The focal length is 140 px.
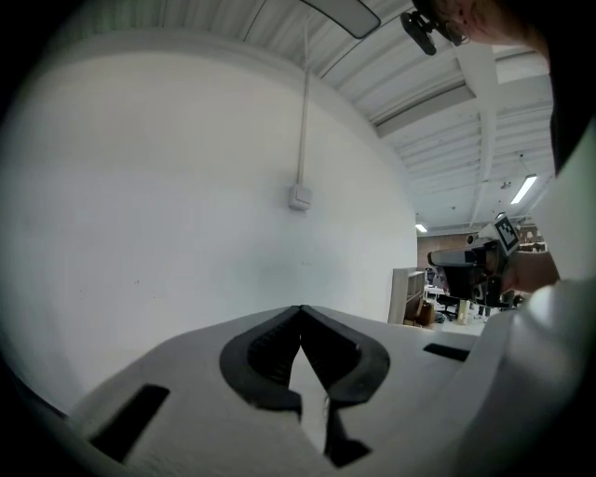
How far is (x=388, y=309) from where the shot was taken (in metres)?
1.048

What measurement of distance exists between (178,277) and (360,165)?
1209 millimetres

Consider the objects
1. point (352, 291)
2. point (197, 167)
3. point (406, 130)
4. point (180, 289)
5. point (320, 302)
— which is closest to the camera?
point (180, 289)

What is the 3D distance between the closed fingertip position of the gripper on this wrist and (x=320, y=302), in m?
0.571

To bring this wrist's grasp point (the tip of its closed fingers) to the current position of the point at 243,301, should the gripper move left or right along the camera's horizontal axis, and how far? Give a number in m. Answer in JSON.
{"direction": "left", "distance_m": 0.198}

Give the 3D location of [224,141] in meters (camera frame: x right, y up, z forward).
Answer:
(-0.284, 0.370, 0.438)

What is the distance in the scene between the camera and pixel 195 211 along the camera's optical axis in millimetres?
381

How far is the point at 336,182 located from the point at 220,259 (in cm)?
69.0

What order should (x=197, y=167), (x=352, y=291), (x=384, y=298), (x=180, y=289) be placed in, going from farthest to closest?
(x=384, y=298), (x=352, y=291), (x=197, y=167), (x=180, y=289)

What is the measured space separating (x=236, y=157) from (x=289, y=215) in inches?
12.05

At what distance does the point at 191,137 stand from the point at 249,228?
0.409m

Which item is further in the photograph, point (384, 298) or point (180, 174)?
point (384, 298)

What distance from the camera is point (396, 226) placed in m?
1.217

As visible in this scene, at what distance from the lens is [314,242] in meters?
0.625

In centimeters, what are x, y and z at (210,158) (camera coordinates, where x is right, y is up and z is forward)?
(-31.2, 28.0, 41.1)

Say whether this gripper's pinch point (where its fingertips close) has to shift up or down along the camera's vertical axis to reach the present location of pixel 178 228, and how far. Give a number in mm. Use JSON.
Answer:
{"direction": "up", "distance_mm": 81}

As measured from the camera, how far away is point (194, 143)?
377 millimetres

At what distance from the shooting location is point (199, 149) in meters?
0.388

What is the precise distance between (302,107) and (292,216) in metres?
0.710

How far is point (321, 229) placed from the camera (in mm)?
654

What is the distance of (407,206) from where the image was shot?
156.2 cm

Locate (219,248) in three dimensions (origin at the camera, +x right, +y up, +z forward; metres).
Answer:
(-0.257, -0.034, 0.416)

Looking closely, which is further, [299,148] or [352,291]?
[352,291]

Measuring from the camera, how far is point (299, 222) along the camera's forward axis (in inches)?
23.27

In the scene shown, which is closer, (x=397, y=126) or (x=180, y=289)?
(x=180, y=289)

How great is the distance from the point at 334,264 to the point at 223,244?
0.510 metres

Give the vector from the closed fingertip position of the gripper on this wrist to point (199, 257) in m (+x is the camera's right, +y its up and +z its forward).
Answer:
(-0.316, -0.008, 0.271)
